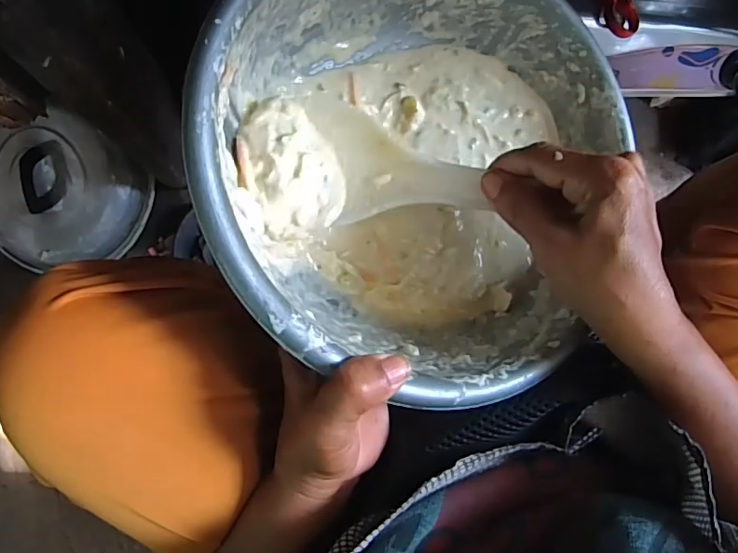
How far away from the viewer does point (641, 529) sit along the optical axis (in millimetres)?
217

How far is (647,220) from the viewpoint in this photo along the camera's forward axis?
23.1cm

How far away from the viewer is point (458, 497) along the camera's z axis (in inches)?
10.98

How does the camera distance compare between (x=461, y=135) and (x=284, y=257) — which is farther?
(x=461, y=135)

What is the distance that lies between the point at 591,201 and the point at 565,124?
12.0 cm

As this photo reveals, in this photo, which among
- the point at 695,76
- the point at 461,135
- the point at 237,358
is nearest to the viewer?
the point at 237,358

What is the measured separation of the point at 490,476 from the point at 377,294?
0.115 meters

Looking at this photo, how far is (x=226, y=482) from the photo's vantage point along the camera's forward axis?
268mm

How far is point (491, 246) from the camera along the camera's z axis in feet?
1.057

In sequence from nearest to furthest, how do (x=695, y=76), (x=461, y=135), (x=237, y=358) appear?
(x=237, y=358) < (x=461, y=135) < (x=695, y=76)

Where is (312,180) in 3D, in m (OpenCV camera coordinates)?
(-0.027, -0.046, 0.272)

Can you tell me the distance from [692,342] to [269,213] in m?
0.206

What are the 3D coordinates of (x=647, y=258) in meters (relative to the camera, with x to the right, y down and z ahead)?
(0.117, -0.005, 0.223)

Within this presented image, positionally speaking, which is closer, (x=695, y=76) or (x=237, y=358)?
(x=237, y=358)

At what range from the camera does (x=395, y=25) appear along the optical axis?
0.321 m

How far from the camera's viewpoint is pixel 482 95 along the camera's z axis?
0.329 meters

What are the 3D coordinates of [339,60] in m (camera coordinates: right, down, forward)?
(-0.016, -0.124, 0.315)

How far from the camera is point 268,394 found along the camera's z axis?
288 millimetres

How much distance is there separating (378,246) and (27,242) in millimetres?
465

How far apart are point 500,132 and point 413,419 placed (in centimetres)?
17.1

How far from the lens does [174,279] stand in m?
0.281

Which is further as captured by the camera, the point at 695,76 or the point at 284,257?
the point at 695,76

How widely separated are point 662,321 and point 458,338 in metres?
0.111
